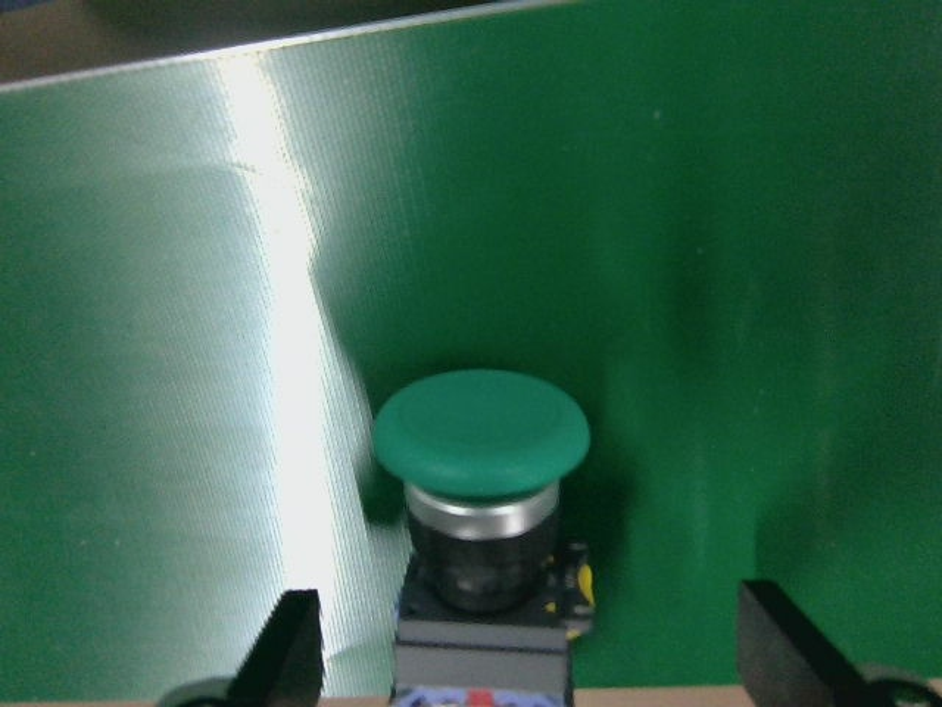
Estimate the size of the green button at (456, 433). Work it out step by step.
Physical size ≈ 3.9 cm
Endpoints: (374, 433), (588, 433)
Size in the image = 588 - 374 = 214 px
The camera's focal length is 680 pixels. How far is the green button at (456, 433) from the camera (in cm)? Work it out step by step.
Depth = focal length × physical size / size in the image = 680 × 3.9 / 214 = 12.4 cm
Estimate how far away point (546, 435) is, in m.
0.120
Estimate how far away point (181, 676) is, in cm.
17.7
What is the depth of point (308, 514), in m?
0.154
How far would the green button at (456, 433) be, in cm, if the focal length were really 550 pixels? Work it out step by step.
Depth = focal length × physical size / size in the image = 550 × 3.9 / 214 = 10.0 cm
